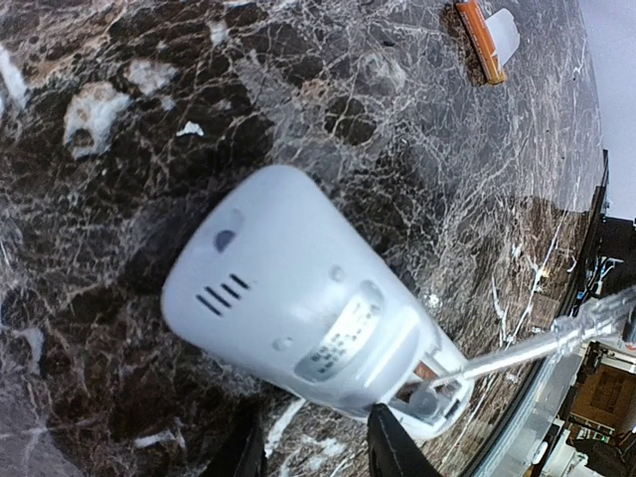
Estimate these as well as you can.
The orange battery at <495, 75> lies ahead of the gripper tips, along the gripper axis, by 9.2 centimetres.
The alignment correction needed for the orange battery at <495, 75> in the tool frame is 8.6 centimetres to the right and 10.5 centimetres up.
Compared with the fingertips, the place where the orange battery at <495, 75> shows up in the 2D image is higher.
